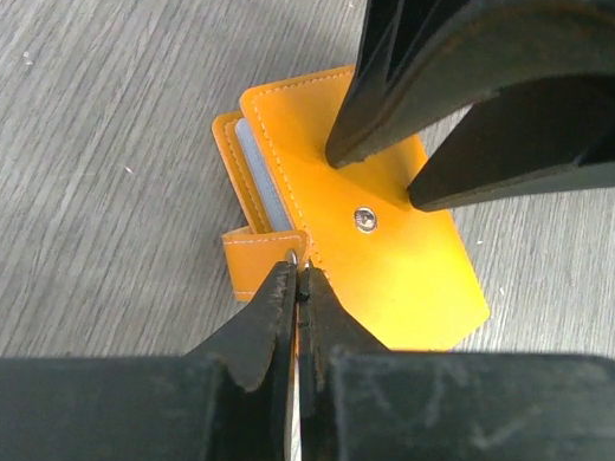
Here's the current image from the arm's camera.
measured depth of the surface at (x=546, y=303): 0.24 meters
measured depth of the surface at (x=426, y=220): 0.18 meters
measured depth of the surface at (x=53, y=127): 0.16 meters
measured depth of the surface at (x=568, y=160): 0.11 meters
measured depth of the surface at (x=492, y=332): 0.22 meters
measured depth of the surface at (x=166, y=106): 0.18 meters
